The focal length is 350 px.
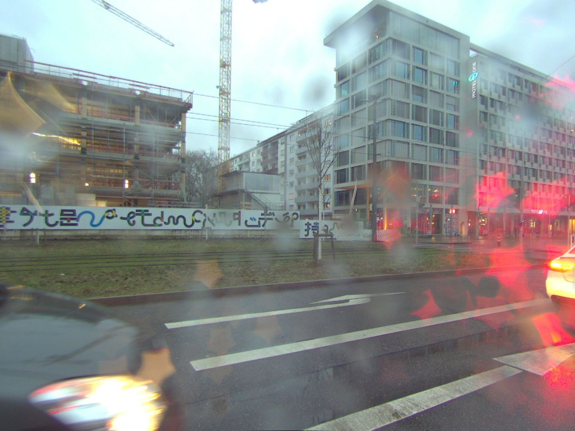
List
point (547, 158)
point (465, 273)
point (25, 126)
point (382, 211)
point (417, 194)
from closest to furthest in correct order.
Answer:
point (465, 273), point (417, 194), point (25, 126), point (382, 211), point (547, 158)

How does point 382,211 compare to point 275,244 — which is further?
point 382,211

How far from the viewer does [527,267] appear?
5.85 m

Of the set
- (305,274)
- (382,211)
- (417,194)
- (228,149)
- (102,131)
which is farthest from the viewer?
(228,149)

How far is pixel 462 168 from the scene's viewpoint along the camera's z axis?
63960mm

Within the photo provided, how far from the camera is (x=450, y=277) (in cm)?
931

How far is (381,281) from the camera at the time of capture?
8790 mm

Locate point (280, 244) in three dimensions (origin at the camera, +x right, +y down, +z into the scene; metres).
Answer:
(-0.43, 1.68, 21.66)

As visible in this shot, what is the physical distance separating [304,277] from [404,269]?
124 inches

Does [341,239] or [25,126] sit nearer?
[341,239]

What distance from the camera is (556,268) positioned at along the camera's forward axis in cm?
555

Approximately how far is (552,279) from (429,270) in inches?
171

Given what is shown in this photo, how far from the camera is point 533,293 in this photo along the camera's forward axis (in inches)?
223

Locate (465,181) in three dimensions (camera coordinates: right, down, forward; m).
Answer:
(32.39, -5.82, 63.87)

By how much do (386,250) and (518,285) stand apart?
41.0 feet

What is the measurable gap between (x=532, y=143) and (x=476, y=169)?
20060 mm

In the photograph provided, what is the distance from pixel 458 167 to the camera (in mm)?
63384

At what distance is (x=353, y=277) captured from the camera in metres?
8.47

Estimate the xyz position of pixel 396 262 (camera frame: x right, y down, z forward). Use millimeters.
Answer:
(3728, 1519, 11965)

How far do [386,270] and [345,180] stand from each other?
5536 centimetres

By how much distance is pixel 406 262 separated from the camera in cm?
1180

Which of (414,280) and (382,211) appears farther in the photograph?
(382,211)

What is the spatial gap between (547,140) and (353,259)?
8351cm
